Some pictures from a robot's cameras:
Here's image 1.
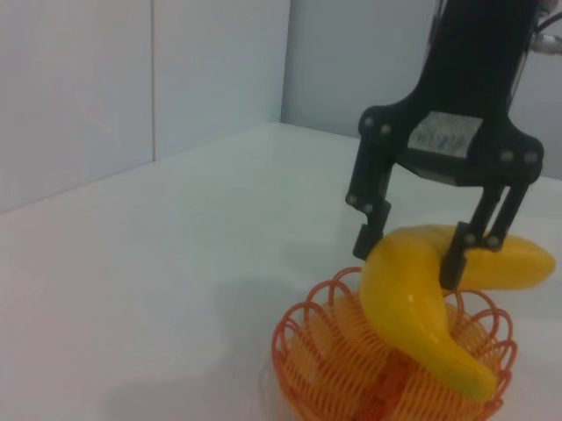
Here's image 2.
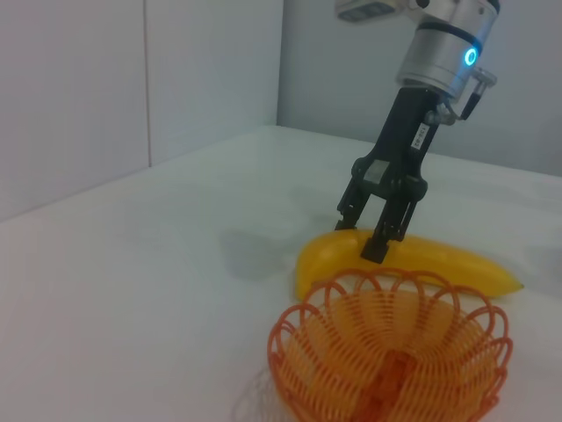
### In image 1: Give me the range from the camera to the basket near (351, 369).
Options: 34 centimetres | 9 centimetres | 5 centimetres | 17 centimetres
34 centimetres

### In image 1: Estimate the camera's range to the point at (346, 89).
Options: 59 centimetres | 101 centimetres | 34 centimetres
101 centimetres

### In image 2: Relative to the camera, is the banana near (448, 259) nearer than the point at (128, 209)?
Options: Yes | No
Yes

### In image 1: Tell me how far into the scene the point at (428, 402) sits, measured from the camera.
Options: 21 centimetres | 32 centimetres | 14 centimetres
32 centimetres

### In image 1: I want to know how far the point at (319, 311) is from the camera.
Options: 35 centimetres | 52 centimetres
35 centimetres

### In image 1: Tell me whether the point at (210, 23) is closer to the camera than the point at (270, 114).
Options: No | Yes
Yes

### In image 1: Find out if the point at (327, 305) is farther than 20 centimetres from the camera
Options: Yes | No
Yes

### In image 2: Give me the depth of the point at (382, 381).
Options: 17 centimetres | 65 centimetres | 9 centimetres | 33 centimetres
33 centimetres

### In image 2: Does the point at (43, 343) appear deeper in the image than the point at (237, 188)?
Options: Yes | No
No

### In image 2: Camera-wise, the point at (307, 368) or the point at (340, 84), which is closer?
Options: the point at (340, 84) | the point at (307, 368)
the point at (307, 368)

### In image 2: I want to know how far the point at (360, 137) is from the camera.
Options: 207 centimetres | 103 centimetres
103 centimetres

